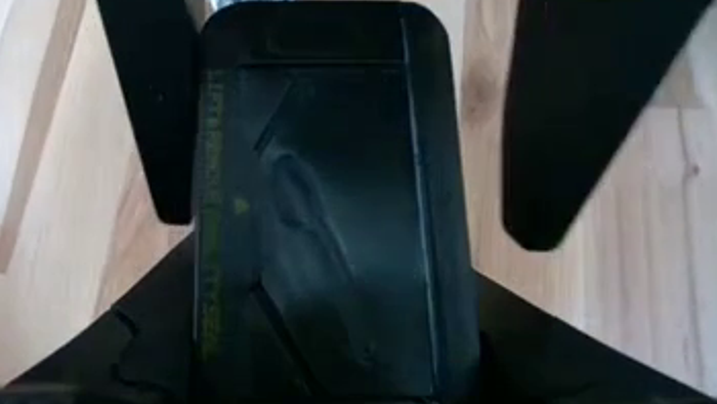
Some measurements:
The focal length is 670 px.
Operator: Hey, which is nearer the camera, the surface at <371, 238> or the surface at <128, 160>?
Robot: surface at <371, 238>
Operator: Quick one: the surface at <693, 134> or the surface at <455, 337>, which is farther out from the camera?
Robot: surface at <693, 134>
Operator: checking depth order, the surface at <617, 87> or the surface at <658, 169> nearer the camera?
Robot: surface at <617, 87>
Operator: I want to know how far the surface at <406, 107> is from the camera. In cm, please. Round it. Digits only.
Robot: 8
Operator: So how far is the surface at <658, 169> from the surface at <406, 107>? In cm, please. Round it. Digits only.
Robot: 20
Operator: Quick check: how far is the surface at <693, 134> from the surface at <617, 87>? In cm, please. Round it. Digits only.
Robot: 19
